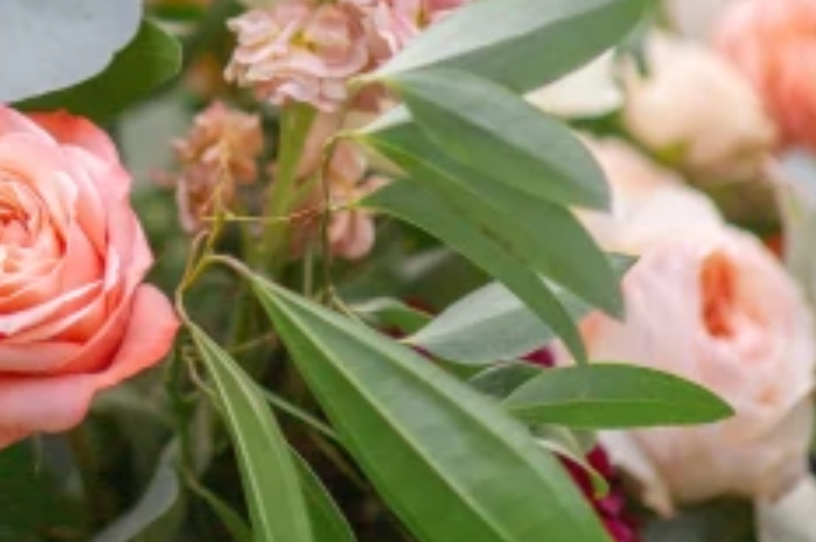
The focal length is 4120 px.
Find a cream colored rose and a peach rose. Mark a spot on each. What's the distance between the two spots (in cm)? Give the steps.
Cream colored rose: at (712, 347), depth ≈ 92.9 cm
Peach rose: at (12, 274), depth ≈ 79.6 cm
Difference across the image ≈ 15.9 cm
Depth difference = 92.9 − 79.6 = 13.3 cm
Distance = √(difference across the image² + depth difference²) = √(15.9² + 13.3²) = 20.7 cm
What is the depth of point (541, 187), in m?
0.78
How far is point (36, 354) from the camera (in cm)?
79.3
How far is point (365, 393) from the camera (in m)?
0.78
